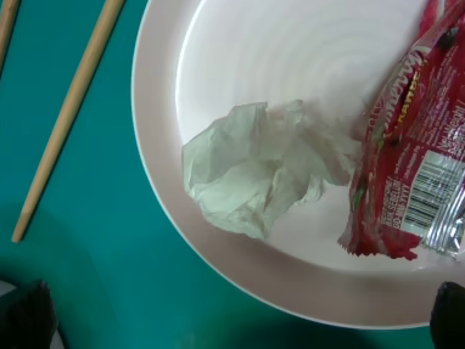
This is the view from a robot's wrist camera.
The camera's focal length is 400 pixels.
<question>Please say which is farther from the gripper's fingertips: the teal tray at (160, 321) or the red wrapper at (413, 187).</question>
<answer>The teal tray</answer>
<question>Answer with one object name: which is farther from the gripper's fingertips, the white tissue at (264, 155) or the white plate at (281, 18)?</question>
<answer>The white plate</answer>
